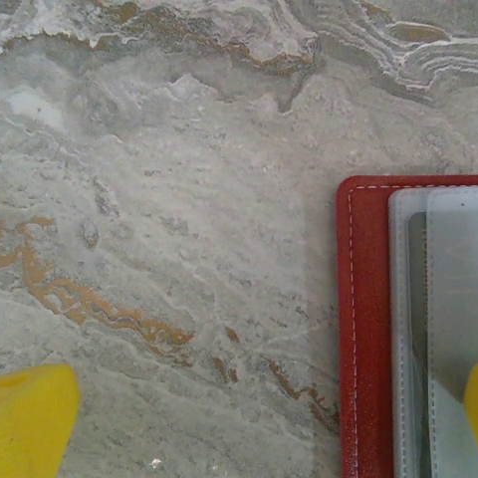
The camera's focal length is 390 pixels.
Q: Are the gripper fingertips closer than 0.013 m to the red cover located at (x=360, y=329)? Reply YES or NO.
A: NO.
